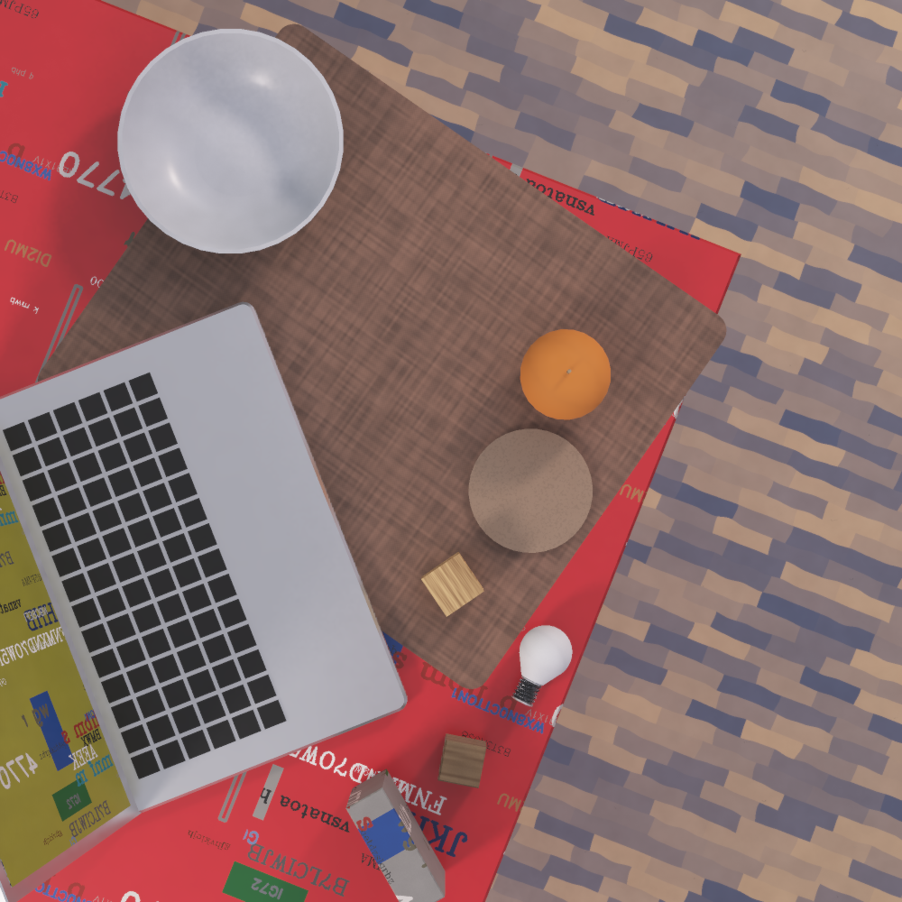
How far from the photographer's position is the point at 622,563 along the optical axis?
2.00 meters

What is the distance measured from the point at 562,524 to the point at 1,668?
392mm

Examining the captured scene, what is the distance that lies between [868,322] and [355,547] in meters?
1.07

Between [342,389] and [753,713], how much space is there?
3.392ft

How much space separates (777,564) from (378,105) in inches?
41.05

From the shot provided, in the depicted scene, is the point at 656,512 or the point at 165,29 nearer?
the point at 165,29

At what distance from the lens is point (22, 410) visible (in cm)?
113.5

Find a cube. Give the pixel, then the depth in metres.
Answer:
(462, 760), 1.115 metres

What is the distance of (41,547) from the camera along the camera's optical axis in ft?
3.72

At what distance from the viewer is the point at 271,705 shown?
1.13 meters

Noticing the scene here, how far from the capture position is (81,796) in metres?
1.07

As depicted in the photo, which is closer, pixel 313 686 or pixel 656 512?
pixel 313 686

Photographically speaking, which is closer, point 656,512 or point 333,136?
point 333,136

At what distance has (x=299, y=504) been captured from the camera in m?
1.13

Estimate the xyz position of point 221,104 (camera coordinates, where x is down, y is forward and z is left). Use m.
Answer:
(-0.246, 1.146, 0.163)

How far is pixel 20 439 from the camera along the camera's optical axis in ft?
3.72

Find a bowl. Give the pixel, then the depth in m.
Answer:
[230,141], 1.146 m

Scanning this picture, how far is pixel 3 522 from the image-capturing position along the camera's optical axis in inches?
43.44

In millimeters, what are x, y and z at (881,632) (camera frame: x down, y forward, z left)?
(226, 2002, -534)
